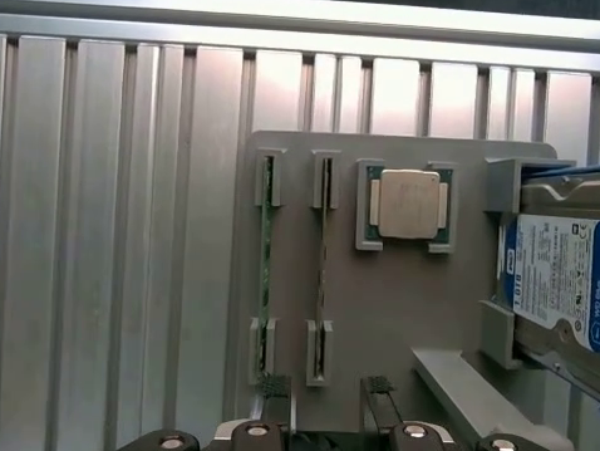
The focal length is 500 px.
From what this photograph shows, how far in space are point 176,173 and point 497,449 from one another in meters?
0.275

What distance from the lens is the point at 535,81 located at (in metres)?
0.336

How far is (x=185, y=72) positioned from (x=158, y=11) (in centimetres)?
4.4

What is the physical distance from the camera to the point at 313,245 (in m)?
0.328

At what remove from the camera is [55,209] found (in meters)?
0.331

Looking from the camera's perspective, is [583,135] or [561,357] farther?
[583,135]

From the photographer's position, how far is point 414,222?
1.031 ft

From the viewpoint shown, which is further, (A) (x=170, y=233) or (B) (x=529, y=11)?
(B) (x=529, y=11)

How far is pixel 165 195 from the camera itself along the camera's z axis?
333mm

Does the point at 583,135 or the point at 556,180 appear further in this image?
the point at 583,135

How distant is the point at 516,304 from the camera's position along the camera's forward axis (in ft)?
0.970

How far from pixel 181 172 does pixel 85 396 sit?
165mm

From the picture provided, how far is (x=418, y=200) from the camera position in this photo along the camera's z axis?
1.028 feet

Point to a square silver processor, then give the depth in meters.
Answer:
(406, 206), 0.313 meters

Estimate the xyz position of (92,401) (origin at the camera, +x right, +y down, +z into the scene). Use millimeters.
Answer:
(-141, 119, 338)

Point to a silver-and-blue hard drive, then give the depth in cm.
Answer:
[585, 277], 22.8 cm

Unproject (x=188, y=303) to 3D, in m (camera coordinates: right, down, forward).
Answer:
(-0.075, 0.052, 0.335)

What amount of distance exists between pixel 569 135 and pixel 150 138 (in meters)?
0.286

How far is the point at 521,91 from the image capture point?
334 mm
